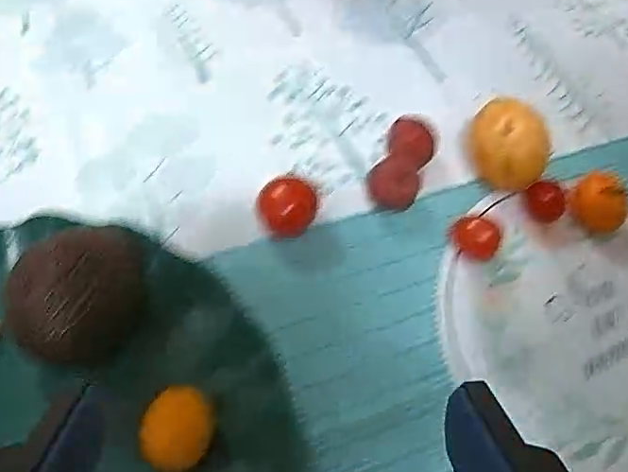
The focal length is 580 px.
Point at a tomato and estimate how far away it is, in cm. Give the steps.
Pixel: (288, 206)
Opposite edges: (264, 228), (310, 182)
Apparent size = sqrt((310 - 264)^2 + (228 - 182)^2) = 65 px
Real size ≈ 3.5 cm
Depth = focal length * real size / apparent size = 580 * 3.5 / 65 = 31.2 cm
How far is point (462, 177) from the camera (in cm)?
35.1
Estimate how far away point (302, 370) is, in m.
0.28
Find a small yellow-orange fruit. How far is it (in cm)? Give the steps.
Pixel: (178, 428)
Opposite edges: (149, 402), (204, 457)
Apparent size = sqrt((204 - 149)^2 + (457 - 402)^2) = 78 px
Real size ≈ 3.3 cm
Depth = focal length * real size / apparent size = 580 * 3.3 / 78 = 24.5 cm
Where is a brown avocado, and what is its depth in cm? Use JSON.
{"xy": [76, 296], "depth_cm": 23.9}
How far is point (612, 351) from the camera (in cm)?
29.2
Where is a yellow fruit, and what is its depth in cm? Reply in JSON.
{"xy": [508, 142], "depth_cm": 31.4}
